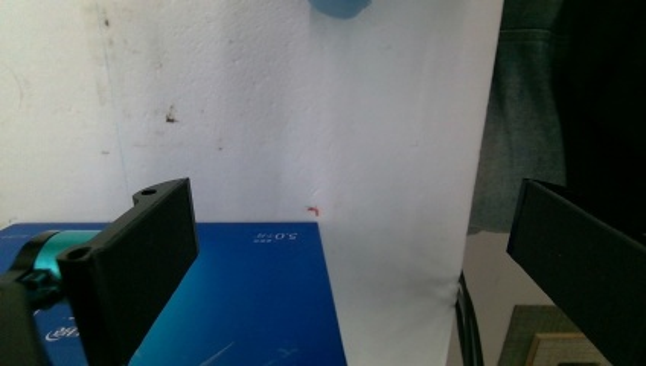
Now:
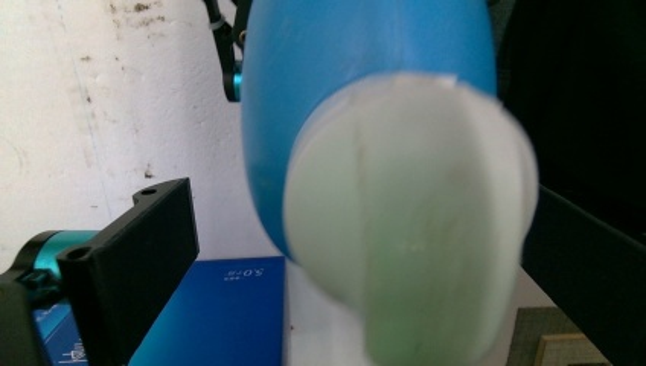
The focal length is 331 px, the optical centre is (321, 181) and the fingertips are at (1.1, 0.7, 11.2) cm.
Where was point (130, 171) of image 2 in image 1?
[149, 113]
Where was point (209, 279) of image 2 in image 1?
[236, 243]
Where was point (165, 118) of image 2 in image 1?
[195, 52]
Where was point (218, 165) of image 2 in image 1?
[252, 112]
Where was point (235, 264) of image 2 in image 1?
[264, 227]
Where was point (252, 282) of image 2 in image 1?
[285, 247]
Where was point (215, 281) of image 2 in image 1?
[243, 245]
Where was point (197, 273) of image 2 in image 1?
[222, 236]
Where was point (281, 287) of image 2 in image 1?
[318, 254]
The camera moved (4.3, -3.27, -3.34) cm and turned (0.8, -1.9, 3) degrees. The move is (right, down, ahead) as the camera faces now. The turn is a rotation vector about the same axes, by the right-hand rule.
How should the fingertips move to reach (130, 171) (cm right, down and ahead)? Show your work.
In image 1: (149, 113)
Lens distortion: small
With the camera's turn undone = (149, 113) rotated by (-0.8, 1.9, -3) degrees = (160, 128)
Disparity in y = 128 - 171 = -43 px
Pixels from centre = 128 - 181 = -53 px
Depth = (focal length · move down - pixels from centre · move ahead) / disparity = (331 · (-3.27) - (-53) · (-3.34)) / (-43) = (-1082.37 - 177.02) / (-43) = -1259.39 / (-43) = 29.3 cm
Right of the camera ≈ -17.1 cm
Down from the camera ≈ -0.9 cm
Offset = (right, down, depth) - fingertips = (-17.1, -0.9, 29.3) - (1.1, 0.7, 11.2) = (-18.2, -1.6, 18.1) cm
Is that point where the fingertips would close? no
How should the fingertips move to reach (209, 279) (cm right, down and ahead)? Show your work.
In image 1: (236, 243)
Lens distortion: small
With the camera's turn undone = (236, 243) rotated by (-0.8, 1.9, -3) degrees = (251, 251)
Disparity in x = 251 - 209 = 42 px
Pixels from centre = 251 - 321 = -70 px
Depth = (focal length · move right - pixels from centre · move ahead) / disparity = (331 · 4.3 - (-70) · (-3.34)) / 42 = (1423.3 - 233.8) / 42 = 1189.5 / 42 = 28.3 cm
Right of the camera = (x - centre x) · depth / focal length = (209 - 321) · 28.3 / 331 = -9.6 cm
Down from the camera = (y - centre y) · depth / focal length = (279 - 181) · 28.3 / 331 = 8.4 cm
Offset = (right, down, depth) - fingertips = (-9.6, 8.4, 28.3) - (1.1, 0.7, 11.2) = (-10.7, 7.7, 17.1) cm
Is that point where the fingertips would close? no
